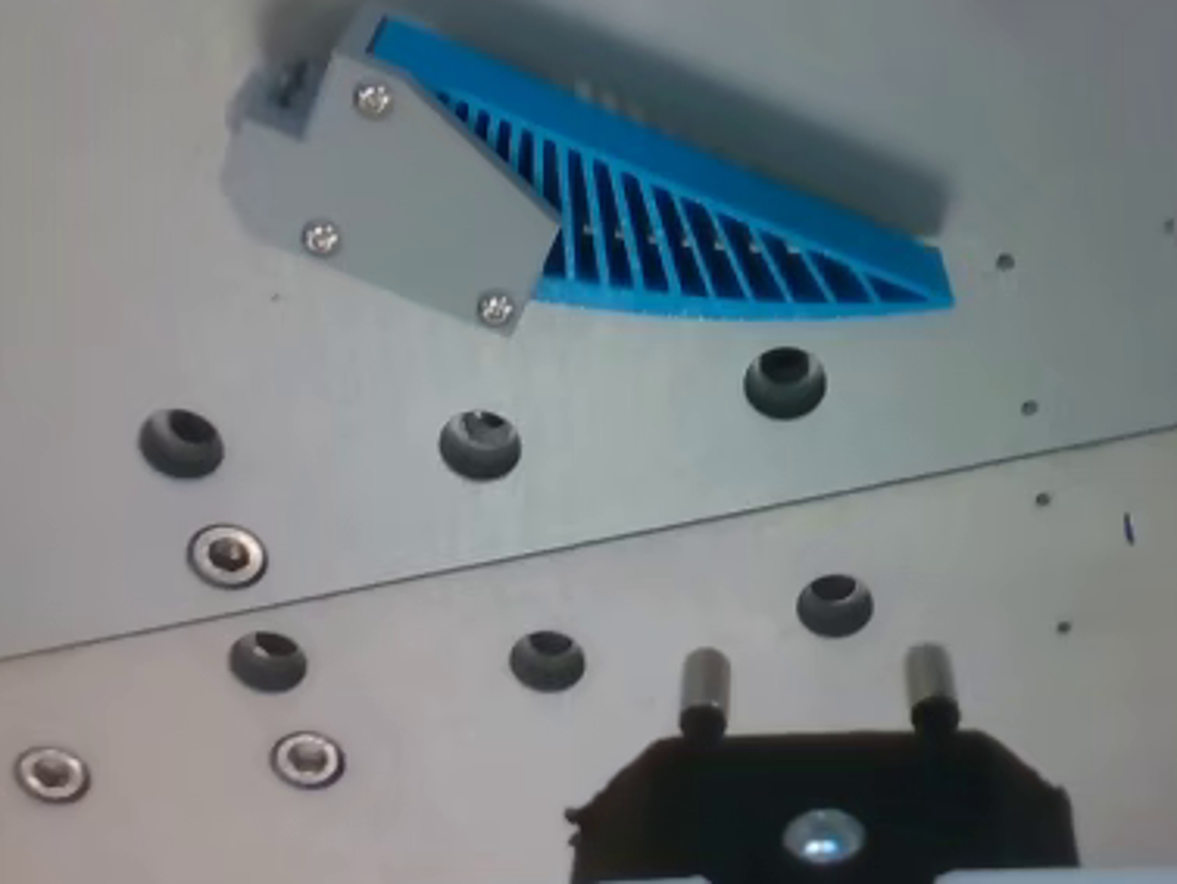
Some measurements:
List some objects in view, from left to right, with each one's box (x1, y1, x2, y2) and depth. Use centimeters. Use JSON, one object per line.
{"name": "silver bolt", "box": [12, 747, 91, 803], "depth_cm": 46.8}
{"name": "silver bolt", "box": [187, 525, 268, 590], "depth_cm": 43.9}
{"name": "silver bolt", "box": [272, 731, 347, 790], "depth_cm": 46.7}

